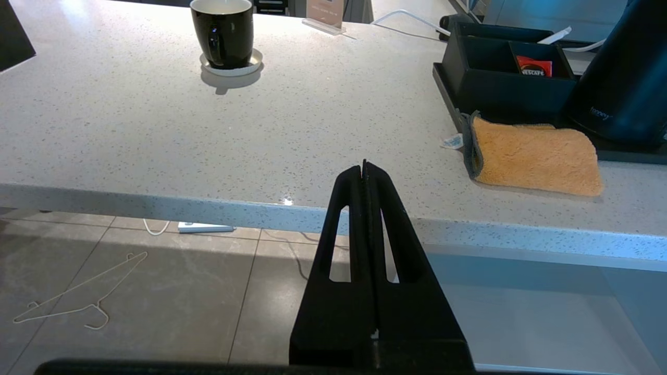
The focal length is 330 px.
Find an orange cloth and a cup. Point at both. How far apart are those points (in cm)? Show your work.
Orange cloth: pixel (538, 157), depth ~ 38.2 cm
Cup: pixel (221, 16), depth ~ 46.4 cm
Difference across the image ~ 44.6 cm
Depth difference = 46.4 - 38.2 = 8.2 cm
Total distance = sqrt(difference across the image**2 + depth difference**2) = sqrt(44.6**2 + 8.2**2) = 45.3 cm
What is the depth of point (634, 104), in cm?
42.3
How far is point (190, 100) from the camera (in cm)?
46.5
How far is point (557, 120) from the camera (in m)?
0.477
